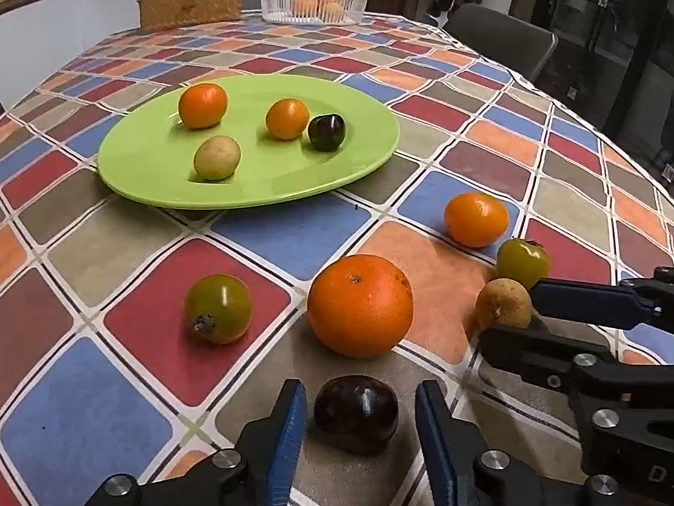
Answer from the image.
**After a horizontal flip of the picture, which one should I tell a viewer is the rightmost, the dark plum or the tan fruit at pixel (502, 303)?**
The dark plum.

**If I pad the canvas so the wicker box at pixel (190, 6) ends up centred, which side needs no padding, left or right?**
Right.

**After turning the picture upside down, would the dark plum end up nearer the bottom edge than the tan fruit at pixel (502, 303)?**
No.

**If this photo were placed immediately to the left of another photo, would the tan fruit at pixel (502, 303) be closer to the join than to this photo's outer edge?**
Yes.

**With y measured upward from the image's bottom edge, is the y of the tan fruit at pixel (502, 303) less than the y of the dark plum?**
No.

